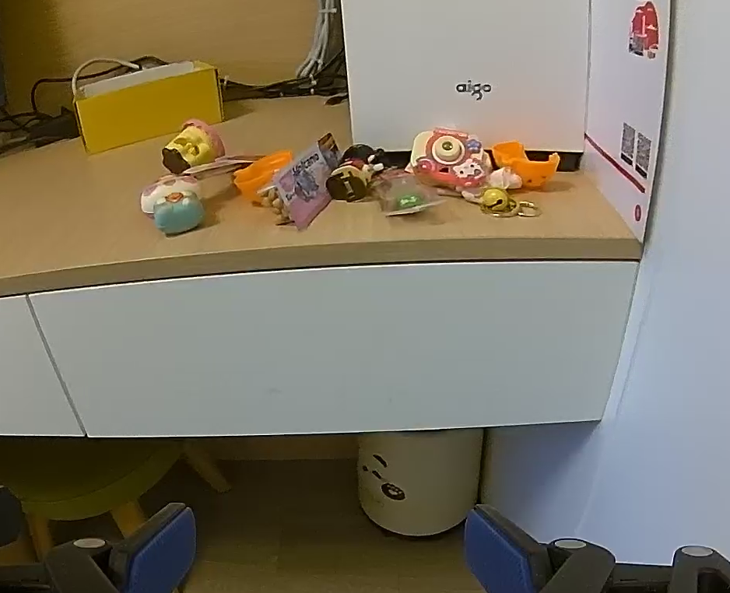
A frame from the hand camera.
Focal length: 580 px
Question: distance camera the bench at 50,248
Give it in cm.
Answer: Roughly 44 cm.

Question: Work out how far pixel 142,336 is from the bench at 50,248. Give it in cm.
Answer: Roughly 12 cm.

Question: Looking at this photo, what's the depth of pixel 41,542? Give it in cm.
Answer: Roughly 89 cm.

